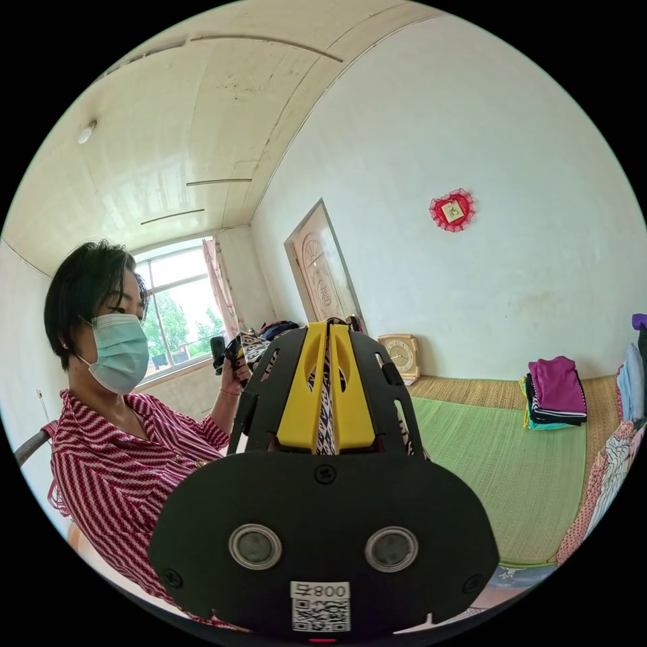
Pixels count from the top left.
sensor-to-pixel x=397, y=184 distance - 109 cm.
distance between pixel x=285, y=433 and pixel x=422, y=282 - 145 cm.
estimated depth of pixel x=222, y=286 - 312 cm.
farther of pixel x=422, y=282 and pixel x=224, y=262 - Pixel x=224, y=262.
pixel x=285, y=433 depth value - 6 cm.
